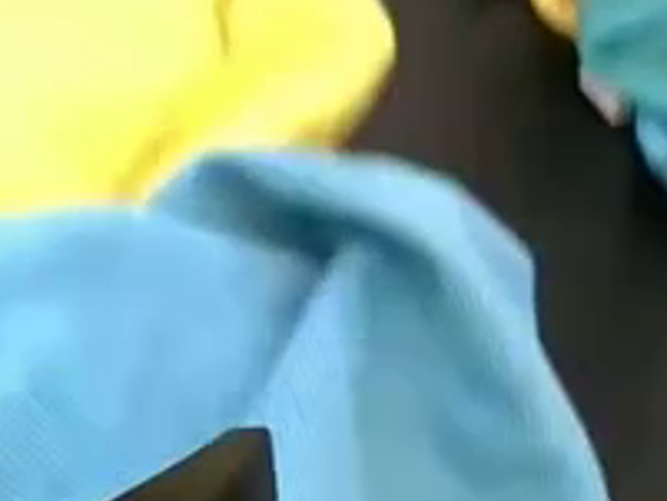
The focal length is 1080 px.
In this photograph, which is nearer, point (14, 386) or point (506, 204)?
point (14, 386)

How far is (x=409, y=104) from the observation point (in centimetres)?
40.3

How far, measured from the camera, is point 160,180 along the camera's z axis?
0.280 m

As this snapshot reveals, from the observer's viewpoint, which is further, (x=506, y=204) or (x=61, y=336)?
(x=506, y=204)

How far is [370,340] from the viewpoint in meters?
0.272

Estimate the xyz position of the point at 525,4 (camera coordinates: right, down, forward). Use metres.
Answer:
(0.084, -0.106, 0.467)

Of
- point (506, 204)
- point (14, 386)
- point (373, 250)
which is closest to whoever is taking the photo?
point (14, 386)

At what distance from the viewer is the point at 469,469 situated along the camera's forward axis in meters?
0.271

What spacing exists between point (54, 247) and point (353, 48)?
0.386 feet

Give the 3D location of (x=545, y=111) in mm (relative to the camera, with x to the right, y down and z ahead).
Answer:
(85, -55, 425)

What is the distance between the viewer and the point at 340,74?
0.324m

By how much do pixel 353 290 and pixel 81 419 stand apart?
0.072 metres

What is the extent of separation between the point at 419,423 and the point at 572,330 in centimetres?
10.3

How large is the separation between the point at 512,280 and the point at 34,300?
119 millimetres

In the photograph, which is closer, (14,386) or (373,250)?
(14,386)

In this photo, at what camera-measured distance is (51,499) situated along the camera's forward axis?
0.761 ft

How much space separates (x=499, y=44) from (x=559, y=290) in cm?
12.5

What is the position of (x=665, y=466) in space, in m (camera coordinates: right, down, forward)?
(0.106, 0.069, 0.331)

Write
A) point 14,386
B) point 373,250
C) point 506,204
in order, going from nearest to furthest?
point 14,386
point 373,250
point 506,204

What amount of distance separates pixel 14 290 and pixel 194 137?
0.081 meters

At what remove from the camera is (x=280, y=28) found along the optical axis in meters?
0.330

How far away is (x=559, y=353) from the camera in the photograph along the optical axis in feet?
1.140

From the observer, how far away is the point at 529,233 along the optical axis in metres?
0.378
